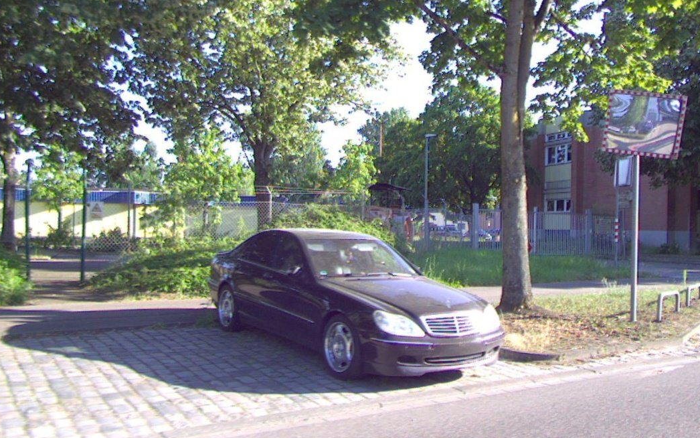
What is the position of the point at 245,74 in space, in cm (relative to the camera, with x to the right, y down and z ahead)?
(-262, -349, 1642)

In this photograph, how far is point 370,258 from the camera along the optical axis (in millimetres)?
8282

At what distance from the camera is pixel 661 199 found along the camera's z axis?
4265 cm

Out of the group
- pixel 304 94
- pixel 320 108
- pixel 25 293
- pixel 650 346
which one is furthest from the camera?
pixel 320 108

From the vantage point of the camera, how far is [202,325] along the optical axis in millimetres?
9281

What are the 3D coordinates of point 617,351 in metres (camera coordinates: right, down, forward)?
(3.38, 1.62, 8.47)

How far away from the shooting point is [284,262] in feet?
25.3

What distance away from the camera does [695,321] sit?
1087cm

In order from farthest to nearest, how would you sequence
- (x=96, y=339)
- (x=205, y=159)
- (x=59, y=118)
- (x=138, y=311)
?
(x=205, y=159), (x=59, y=118), (x=138, y=311), (x=96, y=339)

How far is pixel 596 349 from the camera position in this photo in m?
8.43

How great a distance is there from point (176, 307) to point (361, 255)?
384 centimetres

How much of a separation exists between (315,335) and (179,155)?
36.6 metres

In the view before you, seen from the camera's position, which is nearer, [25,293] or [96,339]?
[96,339]

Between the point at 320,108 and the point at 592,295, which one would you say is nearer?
the point at 592,295

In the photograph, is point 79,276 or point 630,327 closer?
point 630,327

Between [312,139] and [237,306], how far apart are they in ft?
30.0

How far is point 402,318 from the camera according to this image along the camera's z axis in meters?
6.65

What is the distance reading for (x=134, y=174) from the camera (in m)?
13.7

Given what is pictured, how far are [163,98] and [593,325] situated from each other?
11.5 metres

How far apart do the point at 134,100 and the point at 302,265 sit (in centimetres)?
1190

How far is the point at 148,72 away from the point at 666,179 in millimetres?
27786

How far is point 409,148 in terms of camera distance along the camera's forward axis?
53.7 meters

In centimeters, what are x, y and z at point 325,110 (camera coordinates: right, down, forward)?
(-84, -344, 2173)
